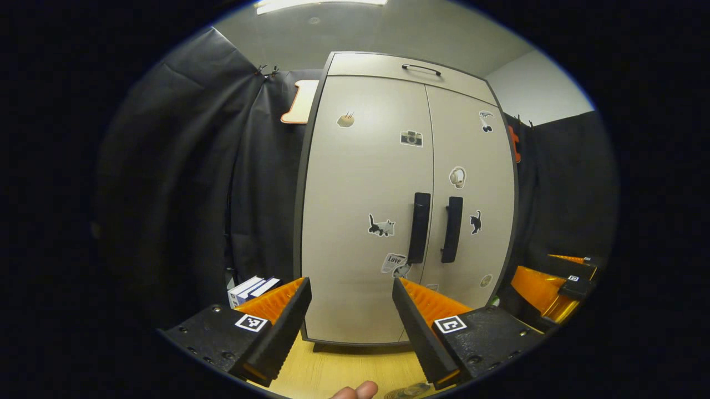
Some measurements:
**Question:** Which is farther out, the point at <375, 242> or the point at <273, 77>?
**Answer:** the point at <273, 77>

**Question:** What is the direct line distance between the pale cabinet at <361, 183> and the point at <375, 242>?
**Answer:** 5.0 inches

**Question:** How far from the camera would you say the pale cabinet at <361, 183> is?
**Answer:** 12.6 inches

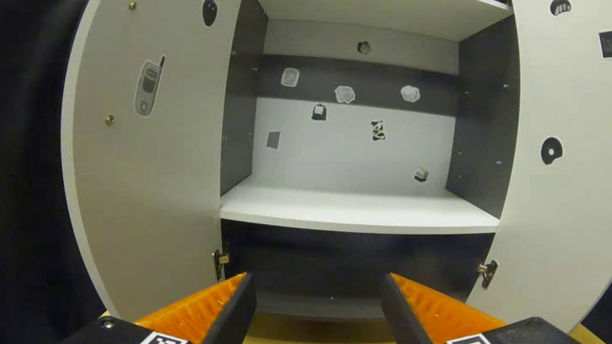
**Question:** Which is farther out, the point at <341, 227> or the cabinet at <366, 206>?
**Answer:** the cabinet at <366, 206>

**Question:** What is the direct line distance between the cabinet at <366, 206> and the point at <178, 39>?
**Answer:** 15.8 inches

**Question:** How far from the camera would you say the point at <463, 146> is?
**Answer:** 22.0 inches

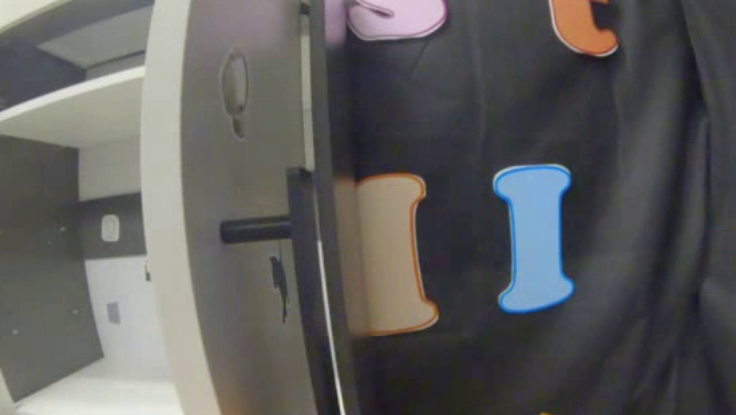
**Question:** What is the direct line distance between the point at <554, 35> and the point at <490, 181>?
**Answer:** 14.1 inches

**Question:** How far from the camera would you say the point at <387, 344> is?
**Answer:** 28.2 inches

